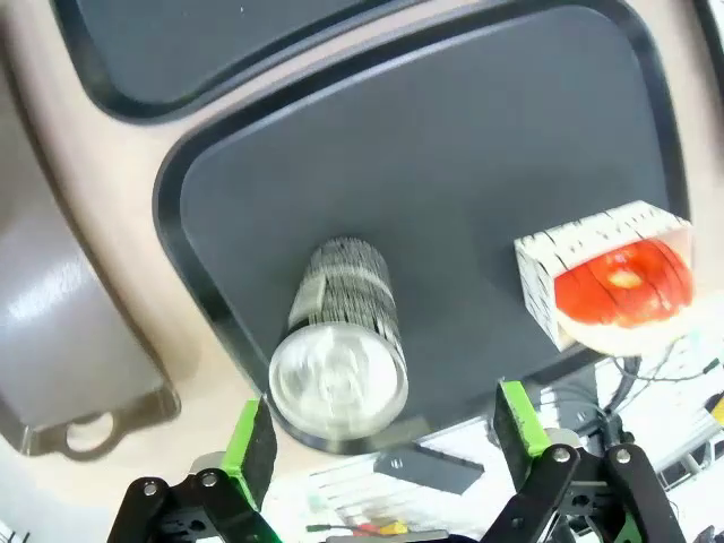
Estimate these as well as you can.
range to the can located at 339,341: 0.146 m
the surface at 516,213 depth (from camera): 0.244 m
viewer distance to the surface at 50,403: 0.301 m
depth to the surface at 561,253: 0.221 m
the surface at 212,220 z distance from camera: 0.238 m
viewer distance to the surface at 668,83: 0.201 m
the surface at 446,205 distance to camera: 0.241 m
